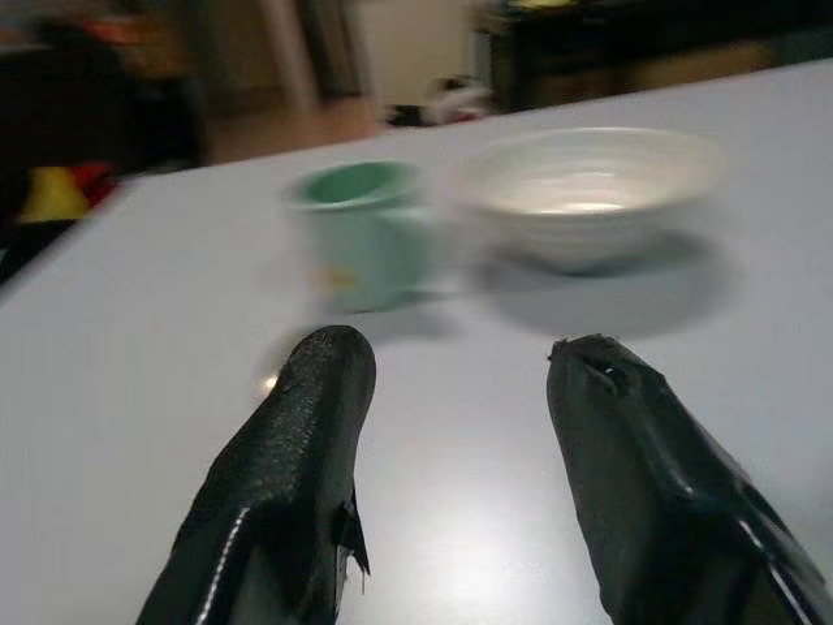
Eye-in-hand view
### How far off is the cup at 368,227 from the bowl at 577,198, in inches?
~6.9 in

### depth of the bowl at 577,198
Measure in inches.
~15.7 in

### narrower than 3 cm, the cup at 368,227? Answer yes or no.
no

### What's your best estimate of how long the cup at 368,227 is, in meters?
~0.103 m

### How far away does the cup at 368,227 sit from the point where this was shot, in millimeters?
~311 mm

